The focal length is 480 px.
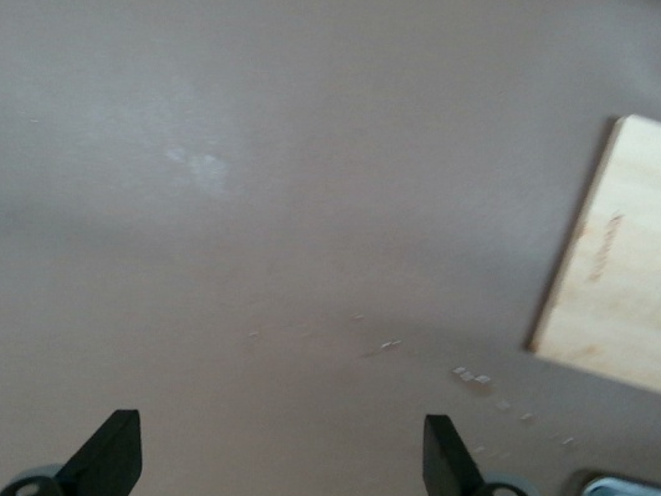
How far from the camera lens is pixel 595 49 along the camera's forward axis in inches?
17.94

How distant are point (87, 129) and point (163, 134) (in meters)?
0.07

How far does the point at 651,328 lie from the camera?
477 millimetres

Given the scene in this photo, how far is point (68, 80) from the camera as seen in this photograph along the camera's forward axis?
43.6cm

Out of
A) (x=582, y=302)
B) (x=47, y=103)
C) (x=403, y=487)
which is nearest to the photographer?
(x=47, y=103)

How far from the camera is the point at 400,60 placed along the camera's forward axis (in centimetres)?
44.9

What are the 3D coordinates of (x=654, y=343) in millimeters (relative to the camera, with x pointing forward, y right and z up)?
(480, 319, -94)

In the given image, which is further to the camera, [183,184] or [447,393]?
[447,393]

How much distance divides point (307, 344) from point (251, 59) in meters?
0.28

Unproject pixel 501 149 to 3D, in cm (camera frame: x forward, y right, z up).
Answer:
(46.3, 16.1, 9.3)

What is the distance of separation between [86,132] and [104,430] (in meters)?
0.39

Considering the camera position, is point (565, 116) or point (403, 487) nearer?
point (565, 116)

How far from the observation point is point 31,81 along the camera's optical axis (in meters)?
0.43

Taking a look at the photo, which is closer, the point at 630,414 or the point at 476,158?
the point at 476,158

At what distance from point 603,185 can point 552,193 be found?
45 millimetres

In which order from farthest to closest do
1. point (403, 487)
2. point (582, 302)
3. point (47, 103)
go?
1. point (403, 487)
2. point (582, 302)
3. point (47, 103)

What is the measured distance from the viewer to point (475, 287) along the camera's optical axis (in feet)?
1.57

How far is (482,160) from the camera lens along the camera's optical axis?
463mm

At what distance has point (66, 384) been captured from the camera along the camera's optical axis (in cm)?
47.3

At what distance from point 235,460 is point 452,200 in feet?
1.13

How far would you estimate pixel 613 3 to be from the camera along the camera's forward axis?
45.1cm

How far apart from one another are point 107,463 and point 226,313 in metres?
0.35

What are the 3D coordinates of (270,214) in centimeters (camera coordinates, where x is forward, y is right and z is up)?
(46.1, -5.8, 3.2)
